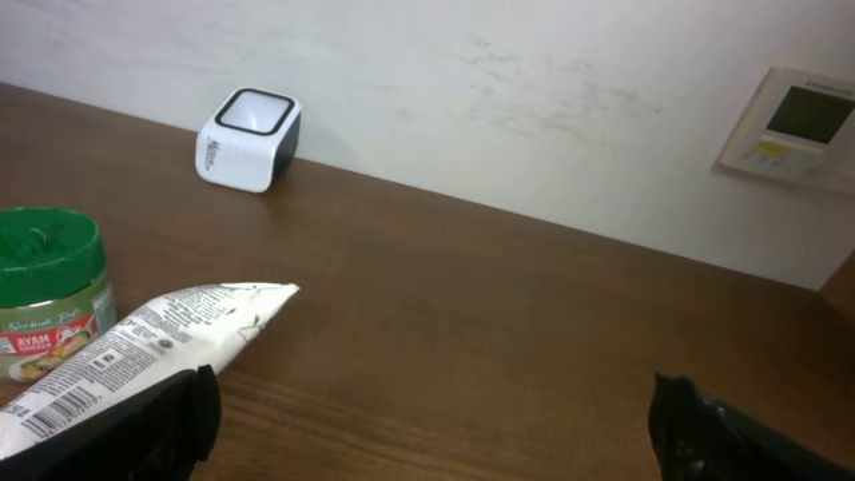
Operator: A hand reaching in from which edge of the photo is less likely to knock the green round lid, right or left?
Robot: right
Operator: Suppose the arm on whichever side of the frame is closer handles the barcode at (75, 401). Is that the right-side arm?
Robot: no
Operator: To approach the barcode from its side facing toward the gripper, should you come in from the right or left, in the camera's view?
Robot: right
